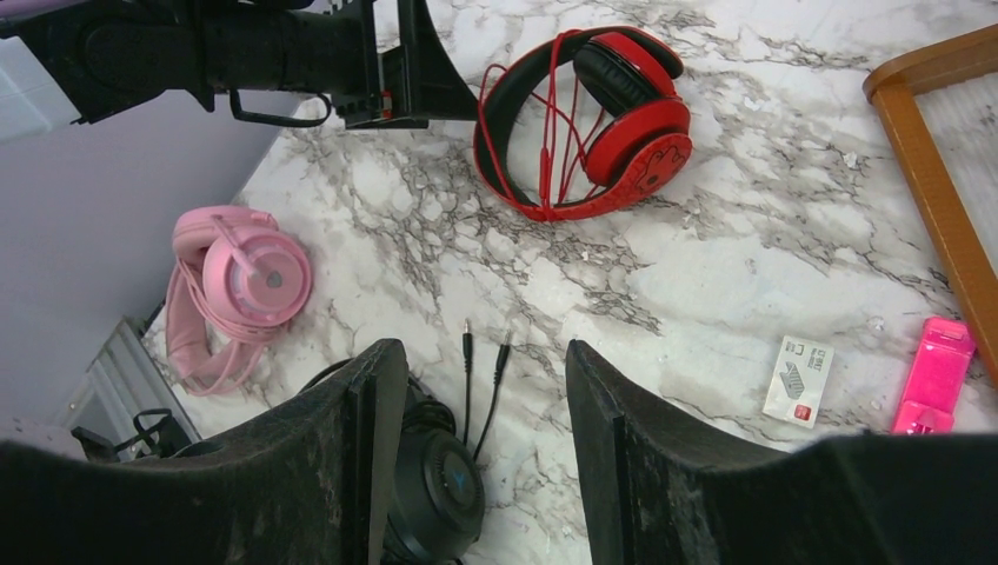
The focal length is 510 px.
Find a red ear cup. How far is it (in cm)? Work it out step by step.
Pixel: (659, 117)
Opposite edges: (585, 171), (682, 104)
Size in pixels = √((682 - 585)² + (171 - 104)²) = 118 px
Actual size ≈ 8.2 cm
Depth = focal length · actual size / size in pixels = 510 · 8.2 / 118 = 35.4 cm
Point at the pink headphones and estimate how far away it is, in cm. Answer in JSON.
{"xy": [240, 279], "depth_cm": 48.7}
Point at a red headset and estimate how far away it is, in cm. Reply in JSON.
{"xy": [625, 64], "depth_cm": 37.5}
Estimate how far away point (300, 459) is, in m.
0.07
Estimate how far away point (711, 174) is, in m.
0.41
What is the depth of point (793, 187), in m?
0.38
